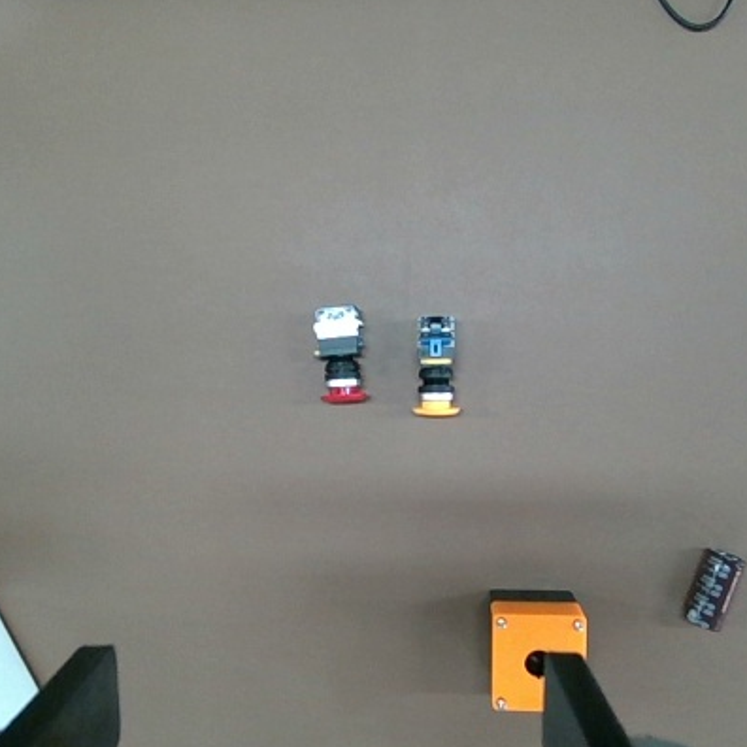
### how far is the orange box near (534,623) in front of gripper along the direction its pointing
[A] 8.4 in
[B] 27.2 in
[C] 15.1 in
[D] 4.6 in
[C] 15.1 in

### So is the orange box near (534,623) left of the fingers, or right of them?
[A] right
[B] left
[A] right

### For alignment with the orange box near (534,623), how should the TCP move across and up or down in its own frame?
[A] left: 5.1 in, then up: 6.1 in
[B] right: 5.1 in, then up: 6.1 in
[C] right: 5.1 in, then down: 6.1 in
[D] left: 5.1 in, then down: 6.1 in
[C] right: 5.1 in, then down: 6.1 in

